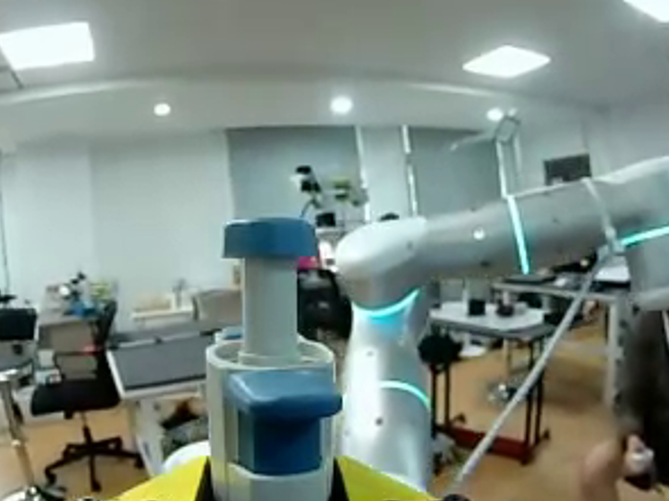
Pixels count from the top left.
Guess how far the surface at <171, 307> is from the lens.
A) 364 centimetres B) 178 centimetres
A
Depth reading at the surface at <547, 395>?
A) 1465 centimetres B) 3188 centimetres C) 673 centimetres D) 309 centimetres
D
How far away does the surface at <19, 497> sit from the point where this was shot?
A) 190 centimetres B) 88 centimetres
A
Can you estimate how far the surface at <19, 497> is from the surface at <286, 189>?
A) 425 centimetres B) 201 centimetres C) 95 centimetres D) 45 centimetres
A
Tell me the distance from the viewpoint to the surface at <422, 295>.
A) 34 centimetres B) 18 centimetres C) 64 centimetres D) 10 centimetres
C
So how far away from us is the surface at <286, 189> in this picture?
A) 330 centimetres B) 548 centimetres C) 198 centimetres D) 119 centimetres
B
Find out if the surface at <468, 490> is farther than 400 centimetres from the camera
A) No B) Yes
A
